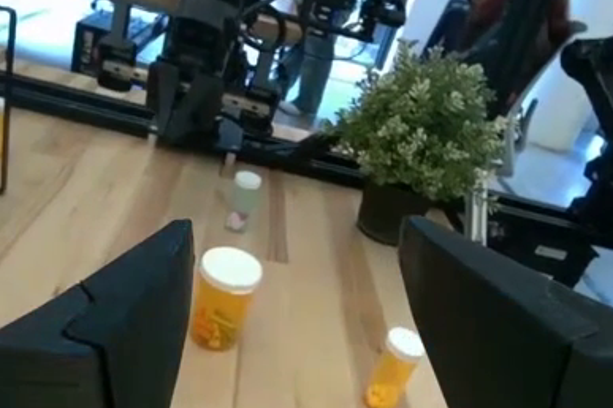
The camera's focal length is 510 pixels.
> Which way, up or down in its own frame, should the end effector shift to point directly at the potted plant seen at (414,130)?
In the tool frame, pointing straight at the potted plant seen at (414,130) requires the gripper to move down.
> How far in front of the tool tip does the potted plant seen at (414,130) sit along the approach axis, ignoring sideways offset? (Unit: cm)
I'd say 38.4 cm.
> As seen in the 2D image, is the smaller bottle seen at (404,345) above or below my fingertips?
In the 2D image, the smaller bottle seen at (404,345) is below the fingertips.
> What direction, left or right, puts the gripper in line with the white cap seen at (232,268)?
I'm going with left.
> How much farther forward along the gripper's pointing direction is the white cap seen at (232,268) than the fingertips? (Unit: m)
About 0.225 m.
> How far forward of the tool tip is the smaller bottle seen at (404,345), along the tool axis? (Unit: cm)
18.8 cm.
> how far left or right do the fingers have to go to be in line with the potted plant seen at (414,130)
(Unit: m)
From here, 0.150 m to the right.
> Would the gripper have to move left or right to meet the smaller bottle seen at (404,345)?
I'm going with right.
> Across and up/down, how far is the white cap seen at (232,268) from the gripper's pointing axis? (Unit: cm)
The in-plane displacement from the gripper axis to the white cap seen at (232,268) amounts to 2.3 cm to the left and 15.1 cm down.
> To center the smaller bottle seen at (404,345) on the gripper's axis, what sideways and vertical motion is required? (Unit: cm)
Move the gripper 9.6 cm to the right and 18.9 cm down.
